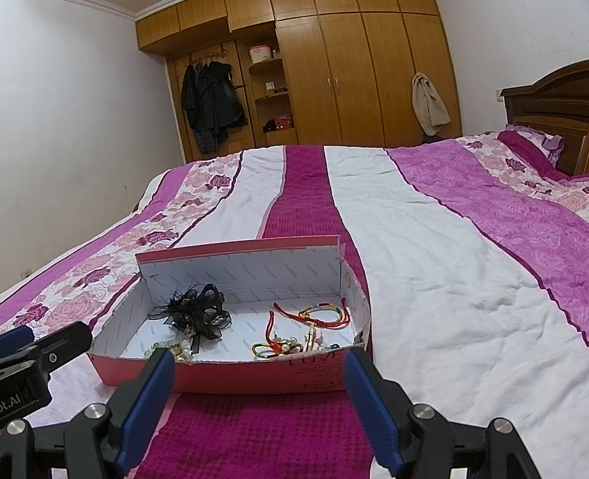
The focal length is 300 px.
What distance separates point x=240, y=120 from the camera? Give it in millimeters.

3053

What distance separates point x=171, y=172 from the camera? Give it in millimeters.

1362

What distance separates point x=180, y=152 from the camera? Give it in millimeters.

3189

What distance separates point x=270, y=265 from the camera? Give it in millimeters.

365

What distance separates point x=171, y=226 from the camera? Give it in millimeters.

779

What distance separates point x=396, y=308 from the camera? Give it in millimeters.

327

